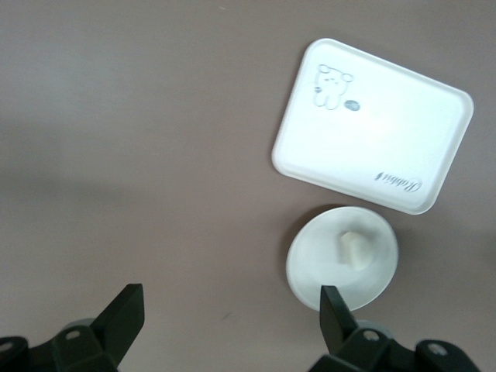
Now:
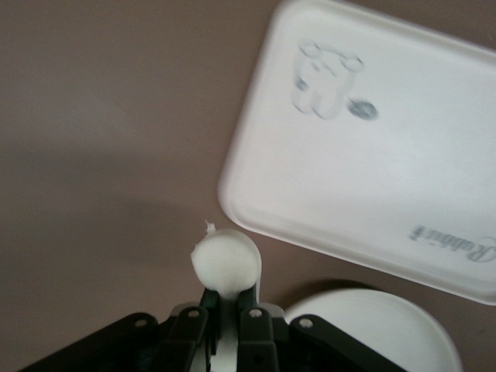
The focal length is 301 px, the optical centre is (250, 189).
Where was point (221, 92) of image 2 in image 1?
[270, 93]
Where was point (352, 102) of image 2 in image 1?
[346, 100]
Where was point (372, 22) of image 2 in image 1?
[359, 53]
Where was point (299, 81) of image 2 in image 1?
[317, 87]
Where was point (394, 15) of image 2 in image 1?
[370, 49]
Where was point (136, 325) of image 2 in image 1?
on the gripper
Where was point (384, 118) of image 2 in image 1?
[363, 109]
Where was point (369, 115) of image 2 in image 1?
[354, 108]
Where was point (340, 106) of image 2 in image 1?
[339, 102]
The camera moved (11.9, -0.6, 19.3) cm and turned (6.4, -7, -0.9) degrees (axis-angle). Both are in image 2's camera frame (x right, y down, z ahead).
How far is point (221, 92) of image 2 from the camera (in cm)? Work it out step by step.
Match in image 1: (270, 93)
Lens distortion: small
Without the rotation = (270, 93) rotated by (-6.4, 7, 0.9) degrees = (308, 128)
Shift in x = 308 - 221 = 87 px
Pixels from centre = 308 - 250 = 58 px
Depth = (focal length · move right - pixels from centre · move ahead) / shift = (301 · 11.9 - 58 · 19.3) / 87 = (3581.9 - 1119.4) / 87 = 2462.5 / 87 = 28.3 cm
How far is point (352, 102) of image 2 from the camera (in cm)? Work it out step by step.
Match in image 1: (346, 100)
Lens distortion: small
Without the rotation = (346, 100) rotated by (-6.4, 7, 0.9) degrees = (386, 134)
Shift in x = 386 - 352 = 34 px
Pixels from centre = 386 - 250 = 136 px
Depth = (focal length · move right - pixels from centre · move ahead) / shift = (301 · 11.9 - 136 · 19.3) / 34 = (3581.9 - 2624.8) / 34 = 957.1 / 34 = 28.2 cm
